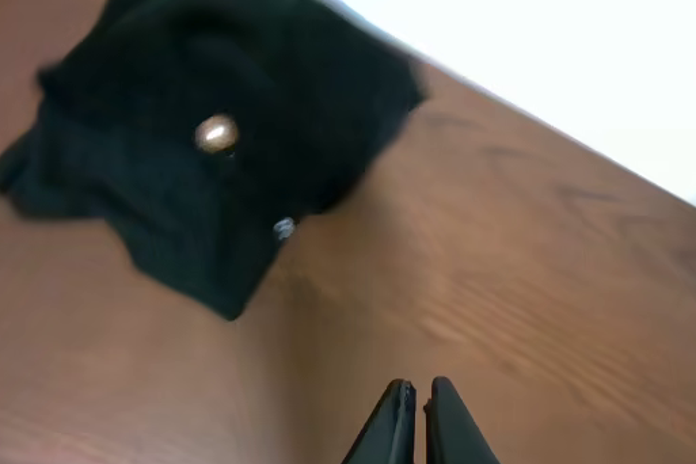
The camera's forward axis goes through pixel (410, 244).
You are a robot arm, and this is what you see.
Q1. Write the position of the small round brass-coloured button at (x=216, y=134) relative to the camera as x, y, z, in millimetres, using the axes x right, y down, z forward.
A1. (-177, -98, 395)

